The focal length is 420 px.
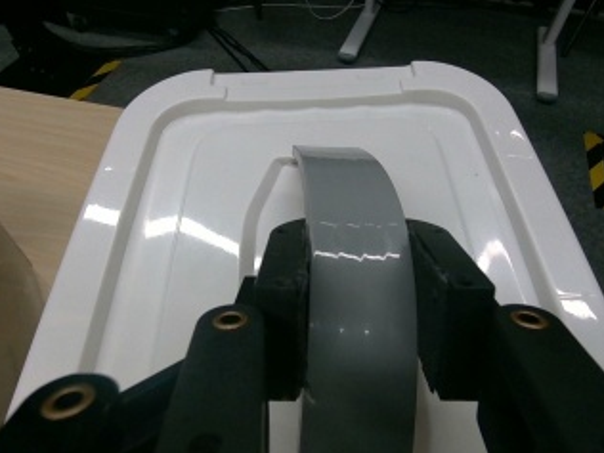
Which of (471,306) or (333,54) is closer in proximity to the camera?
(471,306)

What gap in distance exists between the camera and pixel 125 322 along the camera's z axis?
0.573 ft

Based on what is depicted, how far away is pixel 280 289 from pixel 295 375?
0.057 feet

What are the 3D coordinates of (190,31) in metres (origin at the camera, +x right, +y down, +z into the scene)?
(-0.457, -0.801, 1.716)

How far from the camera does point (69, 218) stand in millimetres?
350

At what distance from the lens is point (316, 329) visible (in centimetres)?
8.4

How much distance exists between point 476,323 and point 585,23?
2.38 m

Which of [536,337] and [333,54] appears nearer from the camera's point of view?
[536,337]

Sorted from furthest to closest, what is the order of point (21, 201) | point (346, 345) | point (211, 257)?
1. point (21, 201)
2. point (211, 257)
3. point (346, 345)

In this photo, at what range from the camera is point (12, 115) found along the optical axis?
43.4cm

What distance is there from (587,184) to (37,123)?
1.41 meters

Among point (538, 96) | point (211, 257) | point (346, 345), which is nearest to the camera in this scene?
point (346, 345)

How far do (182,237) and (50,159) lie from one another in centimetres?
27.3

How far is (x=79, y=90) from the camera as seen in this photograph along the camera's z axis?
5.032 feet

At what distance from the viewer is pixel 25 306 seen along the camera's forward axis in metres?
0.29

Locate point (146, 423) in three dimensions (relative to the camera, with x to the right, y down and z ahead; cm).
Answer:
(-2.4, 3.0, 6.4)

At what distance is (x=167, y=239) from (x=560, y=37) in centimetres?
215.6

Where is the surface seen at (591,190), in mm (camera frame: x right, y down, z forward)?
(888, -112, 1227)

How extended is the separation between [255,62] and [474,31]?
99.1 cm

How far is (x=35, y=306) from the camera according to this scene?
0.30 m

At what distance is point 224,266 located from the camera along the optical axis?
18.7 centimetres

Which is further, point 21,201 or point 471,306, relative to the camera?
point 21,201

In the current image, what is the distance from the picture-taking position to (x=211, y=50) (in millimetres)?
1698
